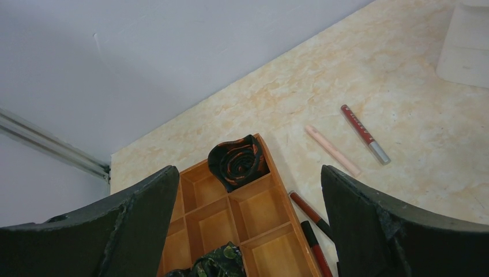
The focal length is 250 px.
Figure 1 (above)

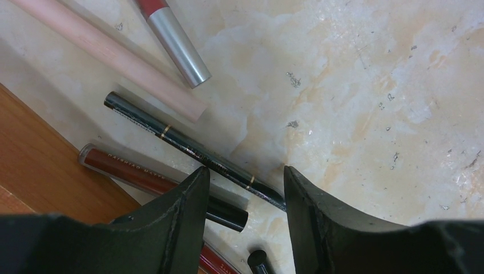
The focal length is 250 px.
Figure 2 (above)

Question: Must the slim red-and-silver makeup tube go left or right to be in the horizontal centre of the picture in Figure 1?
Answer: left

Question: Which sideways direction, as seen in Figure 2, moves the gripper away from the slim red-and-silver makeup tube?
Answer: right

